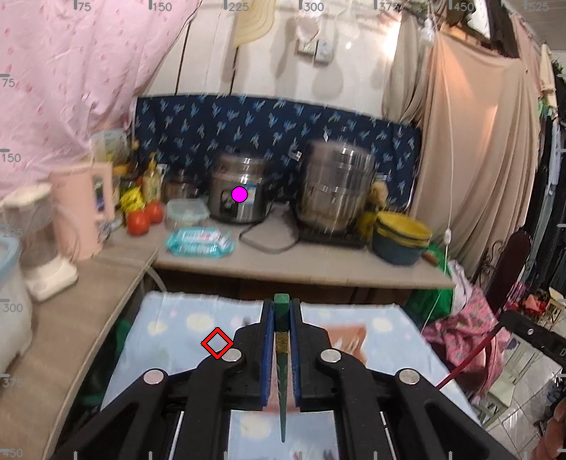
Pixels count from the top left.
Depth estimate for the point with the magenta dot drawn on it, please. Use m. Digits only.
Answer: 0.912
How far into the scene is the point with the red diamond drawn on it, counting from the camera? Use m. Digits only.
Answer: 0.450
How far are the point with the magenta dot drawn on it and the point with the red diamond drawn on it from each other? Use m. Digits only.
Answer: 0.580
